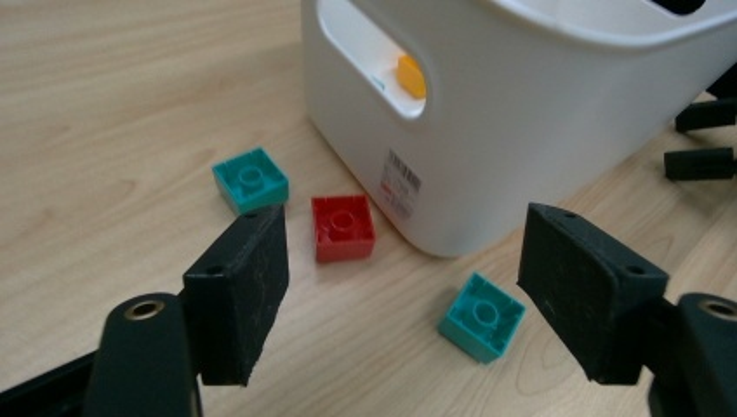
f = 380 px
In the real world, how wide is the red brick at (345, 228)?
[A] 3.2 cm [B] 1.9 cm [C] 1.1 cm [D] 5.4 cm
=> A
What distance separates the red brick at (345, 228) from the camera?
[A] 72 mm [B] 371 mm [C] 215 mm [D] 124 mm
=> C
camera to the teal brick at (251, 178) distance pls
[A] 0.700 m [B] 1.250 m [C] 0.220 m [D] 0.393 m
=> C
